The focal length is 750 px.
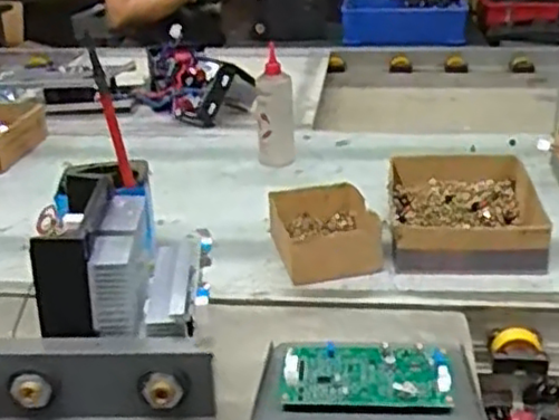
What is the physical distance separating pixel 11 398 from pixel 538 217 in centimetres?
55.8

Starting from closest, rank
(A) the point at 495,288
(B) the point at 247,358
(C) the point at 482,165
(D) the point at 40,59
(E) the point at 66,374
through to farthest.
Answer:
(E) the point at 66,374 < (B) the point at 247,358 < (A) the point at 495,288 < (C) the point at 482,165 < (D) the point at 40,59

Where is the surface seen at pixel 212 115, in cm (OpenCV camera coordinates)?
(-11.5, -16.2, 129.9)

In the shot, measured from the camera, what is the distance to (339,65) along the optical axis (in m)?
1.754

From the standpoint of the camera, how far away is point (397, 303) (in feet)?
2.435

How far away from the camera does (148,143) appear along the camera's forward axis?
125.6 cm

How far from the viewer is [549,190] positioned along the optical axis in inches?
38.51

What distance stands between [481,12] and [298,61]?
25.14 inches

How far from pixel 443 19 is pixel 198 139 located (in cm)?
87.6

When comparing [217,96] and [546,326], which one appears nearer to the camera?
[546,326]

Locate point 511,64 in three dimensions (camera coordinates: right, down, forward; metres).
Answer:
(0.523, -0.328, 1.680)

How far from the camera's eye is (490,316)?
2.447 ft

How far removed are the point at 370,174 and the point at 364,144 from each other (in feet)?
0.427

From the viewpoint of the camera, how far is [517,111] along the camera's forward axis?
1.504 meters

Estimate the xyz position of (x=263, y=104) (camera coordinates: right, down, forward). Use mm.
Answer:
(-21, -145, 1038)

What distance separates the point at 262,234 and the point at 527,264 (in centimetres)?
30.5

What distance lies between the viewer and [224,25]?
88.39 inches

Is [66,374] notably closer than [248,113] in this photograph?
Yes

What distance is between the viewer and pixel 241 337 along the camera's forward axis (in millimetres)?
702

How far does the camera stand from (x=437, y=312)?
0.740 metres

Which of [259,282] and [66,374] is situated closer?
[66,374]

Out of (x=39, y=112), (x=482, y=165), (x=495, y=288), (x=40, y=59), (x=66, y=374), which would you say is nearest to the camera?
(x=66, y=374)

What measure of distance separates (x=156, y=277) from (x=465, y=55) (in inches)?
48.85
